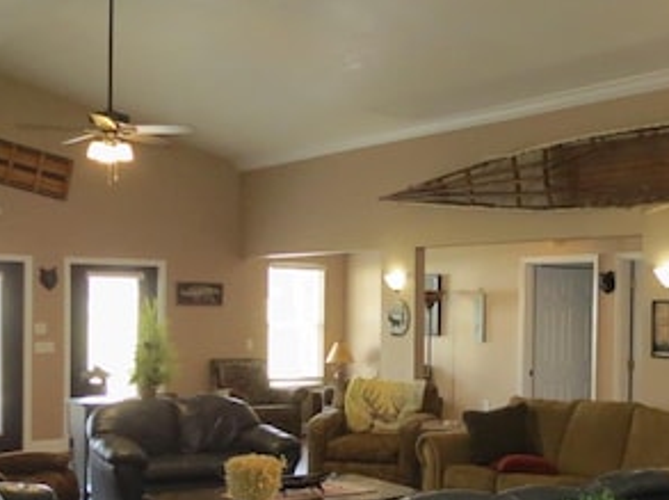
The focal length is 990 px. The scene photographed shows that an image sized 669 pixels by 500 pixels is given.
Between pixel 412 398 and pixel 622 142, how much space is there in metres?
2.75

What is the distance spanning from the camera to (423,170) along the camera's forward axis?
8.94 meters

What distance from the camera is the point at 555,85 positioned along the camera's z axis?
24.4 feet

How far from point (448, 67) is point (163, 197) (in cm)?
440

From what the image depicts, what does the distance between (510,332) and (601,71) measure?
4112 mm

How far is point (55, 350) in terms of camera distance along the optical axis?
10218 millimetres

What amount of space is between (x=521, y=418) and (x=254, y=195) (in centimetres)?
515

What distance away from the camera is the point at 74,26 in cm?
841

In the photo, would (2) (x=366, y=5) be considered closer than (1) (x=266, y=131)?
Yes

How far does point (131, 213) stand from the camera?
10.7m

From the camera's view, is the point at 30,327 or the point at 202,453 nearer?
the point at 202,453

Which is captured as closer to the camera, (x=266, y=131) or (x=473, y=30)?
(x=473, y=30)

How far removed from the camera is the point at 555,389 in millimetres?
10367

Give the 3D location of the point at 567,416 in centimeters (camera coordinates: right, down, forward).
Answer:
(165, 118, 690)

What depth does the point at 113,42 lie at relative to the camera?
852cm

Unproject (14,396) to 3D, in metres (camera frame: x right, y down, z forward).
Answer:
(-3.20, 1.47, 9.96)

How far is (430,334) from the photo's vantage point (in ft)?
38.1

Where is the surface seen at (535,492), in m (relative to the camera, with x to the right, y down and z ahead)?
(0.78, 0.94, 3.78)

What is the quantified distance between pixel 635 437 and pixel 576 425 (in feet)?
1.65

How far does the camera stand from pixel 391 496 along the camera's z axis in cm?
576

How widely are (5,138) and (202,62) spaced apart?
2557 millimetres
